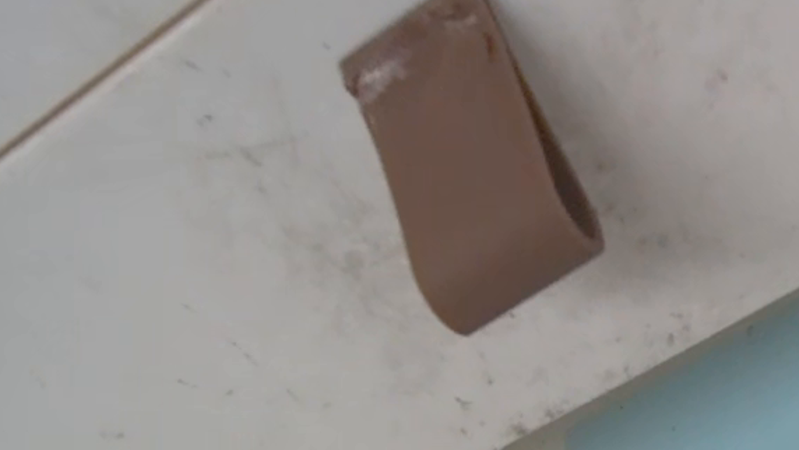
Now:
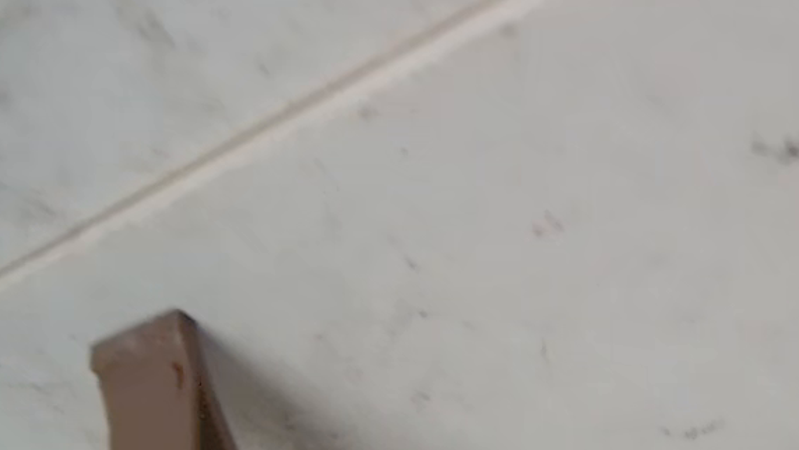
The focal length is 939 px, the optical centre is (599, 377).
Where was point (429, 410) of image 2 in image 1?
moved
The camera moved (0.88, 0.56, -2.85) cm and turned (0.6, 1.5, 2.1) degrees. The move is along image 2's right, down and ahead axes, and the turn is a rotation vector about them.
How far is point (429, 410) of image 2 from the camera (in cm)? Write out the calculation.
Match in image 1: it moved, so can't triangulate
Depth by eye ≈ 13.3 cm
